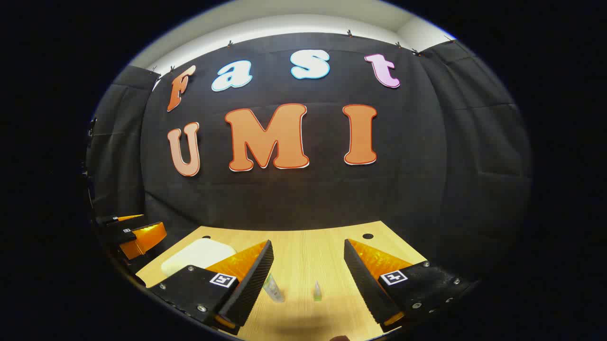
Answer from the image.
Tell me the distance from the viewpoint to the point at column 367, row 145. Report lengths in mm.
641 millimeters.
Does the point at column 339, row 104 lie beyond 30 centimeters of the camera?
Yes.
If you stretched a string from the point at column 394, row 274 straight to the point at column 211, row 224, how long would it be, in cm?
97.2 centimeters.
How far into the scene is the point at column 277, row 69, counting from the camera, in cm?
53.1 centimeters.
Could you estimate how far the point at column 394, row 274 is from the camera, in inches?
2.5 inches.
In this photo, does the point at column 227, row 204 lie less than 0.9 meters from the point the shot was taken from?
Yes.
